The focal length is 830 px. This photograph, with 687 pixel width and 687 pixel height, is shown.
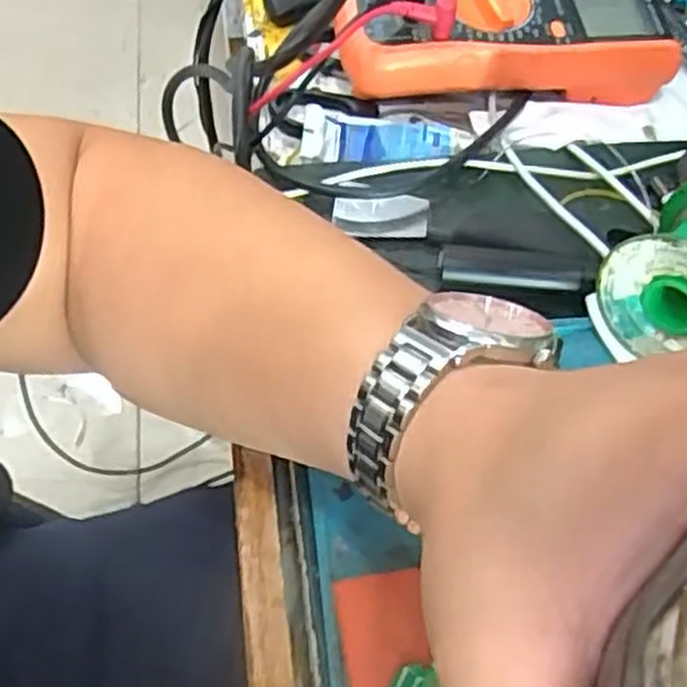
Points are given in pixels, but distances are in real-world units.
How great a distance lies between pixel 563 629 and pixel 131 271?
0.691ft

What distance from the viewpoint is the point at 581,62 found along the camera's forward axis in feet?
1.438

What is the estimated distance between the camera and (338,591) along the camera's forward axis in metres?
0.293

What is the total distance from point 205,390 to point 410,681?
4.59 inches

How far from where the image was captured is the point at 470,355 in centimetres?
21.7

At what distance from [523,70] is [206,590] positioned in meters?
0.332

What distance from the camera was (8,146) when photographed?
0.318 metres

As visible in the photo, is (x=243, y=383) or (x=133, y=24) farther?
(x=133, y=24)

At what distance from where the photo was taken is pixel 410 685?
0.901ft

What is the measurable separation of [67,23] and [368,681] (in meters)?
1.958

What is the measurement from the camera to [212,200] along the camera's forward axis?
31.7 cm

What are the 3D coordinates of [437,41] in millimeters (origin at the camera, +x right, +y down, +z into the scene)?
(49, -159, 428)

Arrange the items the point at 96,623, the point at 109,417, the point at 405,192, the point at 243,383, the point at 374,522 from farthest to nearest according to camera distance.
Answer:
the point at 109,417 > the point at 96,623 > the point at 405,192 > the point at 374,522 > the point at 243,383

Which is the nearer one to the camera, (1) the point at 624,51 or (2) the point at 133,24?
(1) the point at 624,51

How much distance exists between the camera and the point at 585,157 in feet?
1.382

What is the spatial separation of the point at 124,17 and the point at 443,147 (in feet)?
5.363

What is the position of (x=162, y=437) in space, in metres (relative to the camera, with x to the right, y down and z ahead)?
(-0.262, 0.135, 1.206)

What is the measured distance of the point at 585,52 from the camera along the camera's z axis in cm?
43.4

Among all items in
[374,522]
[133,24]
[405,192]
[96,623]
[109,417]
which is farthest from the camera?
[133,24]

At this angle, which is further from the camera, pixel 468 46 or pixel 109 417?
pixel 109 417

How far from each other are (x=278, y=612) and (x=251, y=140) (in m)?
0.232

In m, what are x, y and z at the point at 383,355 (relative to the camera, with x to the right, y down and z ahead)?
(0.011, 0.003, 0.229)

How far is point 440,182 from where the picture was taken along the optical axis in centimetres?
41.6
